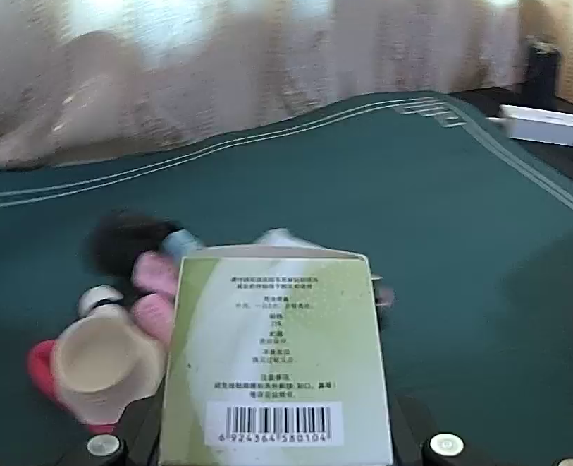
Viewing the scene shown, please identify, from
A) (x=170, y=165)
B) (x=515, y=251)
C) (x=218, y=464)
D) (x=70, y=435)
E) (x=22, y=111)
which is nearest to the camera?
(x=218, y=464)

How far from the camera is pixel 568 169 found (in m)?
0.401

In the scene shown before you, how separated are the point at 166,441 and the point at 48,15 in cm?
39.7

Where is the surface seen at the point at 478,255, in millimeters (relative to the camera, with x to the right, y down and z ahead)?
(146, 16, 306)

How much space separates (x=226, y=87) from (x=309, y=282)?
1.320 ft

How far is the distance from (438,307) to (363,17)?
37.5 centimetres

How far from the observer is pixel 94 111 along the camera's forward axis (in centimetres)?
39.1

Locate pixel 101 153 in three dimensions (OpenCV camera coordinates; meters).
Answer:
(-0.198, -0.087, 0.433)

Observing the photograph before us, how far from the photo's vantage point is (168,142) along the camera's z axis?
0.458 m

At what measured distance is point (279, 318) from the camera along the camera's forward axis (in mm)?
90

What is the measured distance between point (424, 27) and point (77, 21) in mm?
427

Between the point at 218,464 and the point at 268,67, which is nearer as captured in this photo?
the point at 218,464

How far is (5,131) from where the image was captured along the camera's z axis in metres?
0.379

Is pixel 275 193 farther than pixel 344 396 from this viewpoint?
Yes

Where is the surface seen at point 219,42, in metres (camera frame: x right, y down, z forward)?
(-0.067, -0.194, 0.406)

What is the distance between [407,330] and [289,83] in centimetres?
32.7

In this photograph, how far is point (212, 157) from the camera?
0.455 meters

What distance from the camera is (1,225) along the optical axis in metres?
0.377

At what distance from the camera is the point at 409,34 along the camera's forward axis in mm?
517

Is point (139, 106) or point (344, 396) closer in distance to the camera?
point (344, 396)

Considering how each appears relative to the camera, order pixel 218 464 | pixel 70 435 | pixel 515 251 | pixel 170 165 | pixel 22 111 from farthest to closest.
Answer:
1. pixel 170 165
2. pixel 22 111
3. pixel 515 251
4. pixel 70 435
5. pixel 218 464

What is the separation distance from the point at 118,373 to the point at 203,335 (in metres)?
0.142

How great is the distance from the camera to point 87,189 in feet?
1.399
